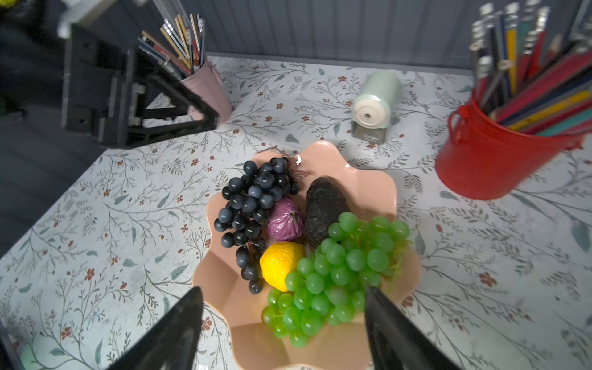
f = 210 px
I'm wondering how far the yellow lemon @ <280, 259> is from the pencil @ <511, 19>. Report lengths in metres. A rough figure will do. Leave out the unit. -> 0.31
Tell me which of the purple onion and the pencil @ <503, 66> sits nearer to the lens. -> pencil
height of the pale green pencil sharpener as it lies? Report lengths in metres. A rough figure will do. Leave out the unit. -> 0.09
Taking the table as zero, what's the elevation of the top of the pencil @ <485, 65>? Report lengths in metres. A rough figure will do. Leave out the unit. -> 0.17
